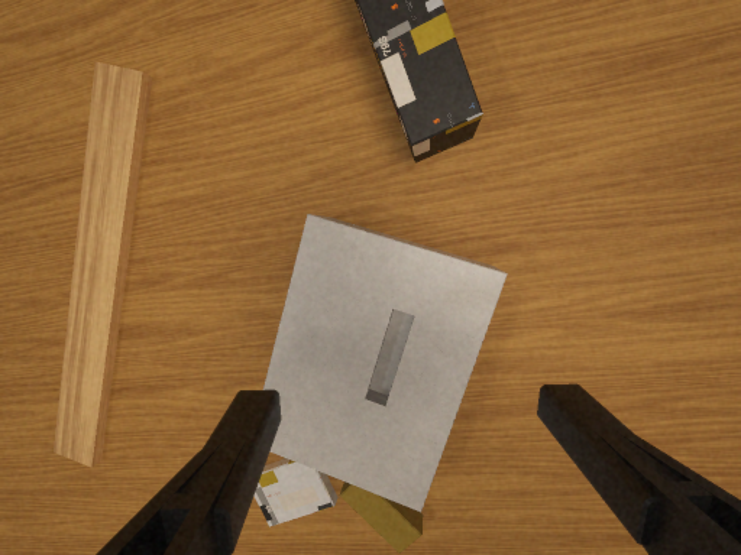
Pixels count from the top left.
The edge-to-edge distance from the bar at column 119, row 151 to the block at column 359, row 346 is 132 mm.
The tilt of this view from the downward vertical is 12 deg.
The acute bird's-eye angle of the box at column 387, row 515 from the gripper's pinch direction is 43 deg.
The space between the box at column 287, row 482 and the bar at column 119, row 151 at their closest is 121 mm.
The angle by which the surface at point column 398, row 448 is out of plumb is 90 deg.
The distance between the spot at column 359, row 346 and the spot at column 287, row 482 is 126 mm.
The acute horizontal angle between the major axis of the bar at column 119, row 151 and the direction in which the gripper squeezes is 75 deg.
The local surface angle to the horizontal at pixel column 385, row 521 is 0 deg.
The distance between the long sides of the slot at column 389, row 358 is 12 mm.
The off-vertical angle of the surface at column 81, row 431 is 90 deg.
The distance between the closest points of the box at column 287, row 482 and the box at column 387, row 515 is 11 mm.
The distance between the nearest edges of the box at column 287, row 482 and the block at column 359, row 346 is 18 mm.
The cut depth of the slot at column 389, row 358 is 12 mm.
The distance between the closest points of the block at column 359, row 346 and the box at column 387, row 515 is 12 mm.
